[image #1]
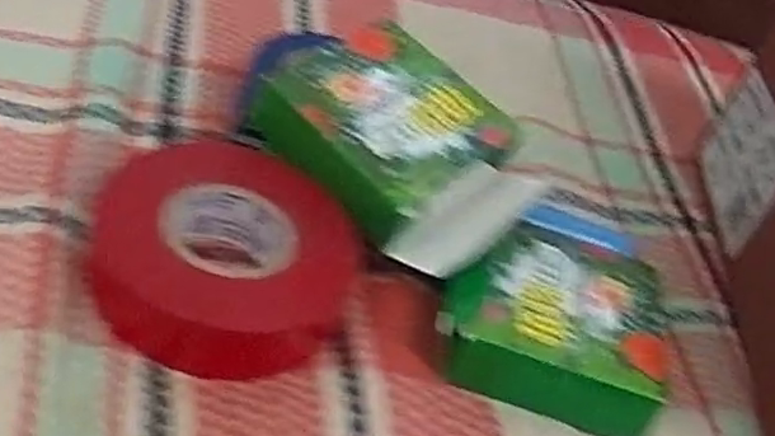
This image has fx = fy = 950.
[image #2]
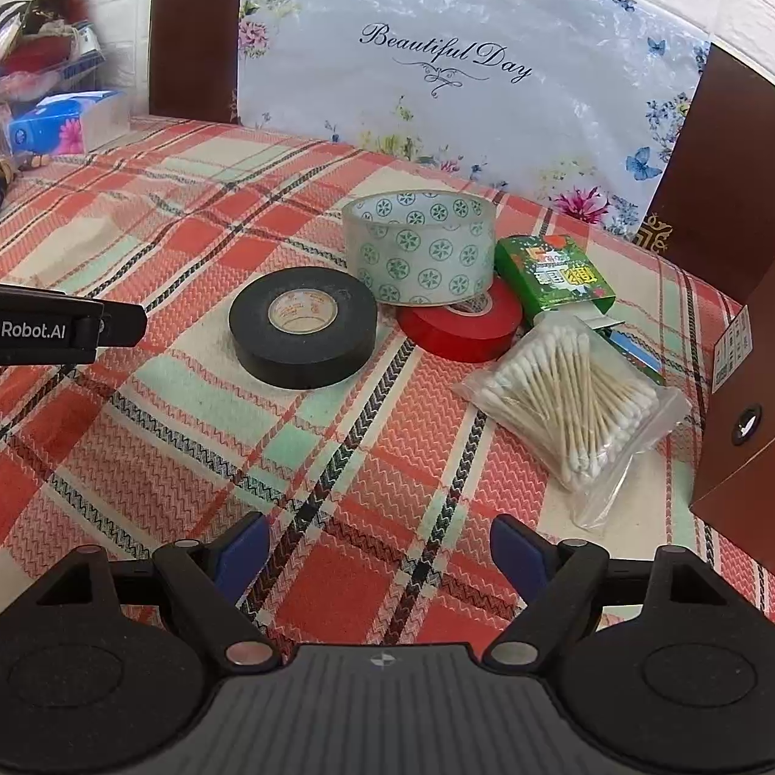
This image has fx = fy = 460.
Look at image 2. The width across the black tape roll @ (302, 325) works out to 7 centimetres.
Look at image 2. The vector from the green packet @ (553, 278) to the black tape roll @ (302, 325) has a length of 15 centimetres.
